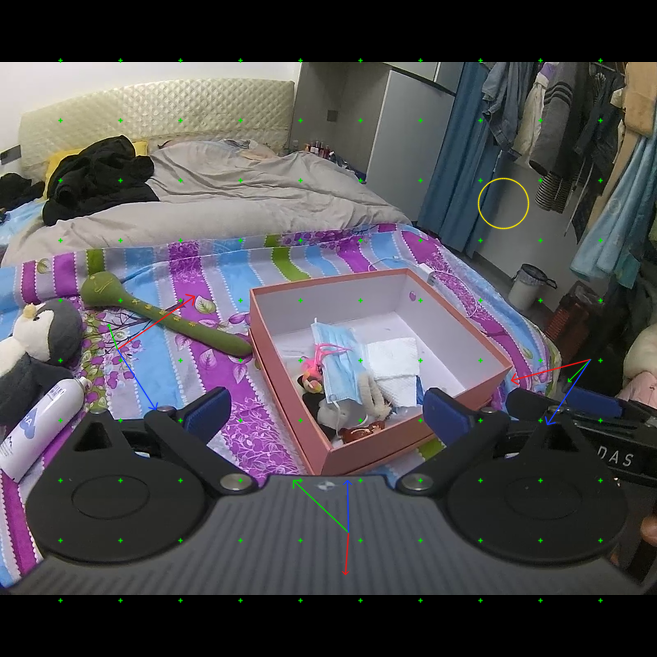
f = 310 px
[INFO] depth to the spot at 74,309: 43.5 cm
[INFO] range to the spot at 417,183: 226.4 cm
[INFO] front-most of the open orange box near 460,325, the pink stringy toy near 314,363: the pink stringy toy
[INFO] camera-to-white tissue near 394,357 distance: 48.4 cm
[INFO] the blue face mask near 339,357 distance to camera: 48.3 cm
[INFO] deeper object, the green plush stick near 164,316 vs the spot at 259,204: the spot at 259,204
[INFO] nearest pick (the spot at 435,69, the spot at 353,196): the spot at 353,196
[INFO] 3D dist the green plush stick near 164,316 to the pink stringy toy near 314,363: 32.2 cm
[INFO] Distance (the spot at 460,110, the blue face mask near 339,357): 241.9 cm
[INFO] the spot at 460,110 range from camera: 184.4 cm
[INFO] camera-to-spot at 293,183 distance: 103.5 cm
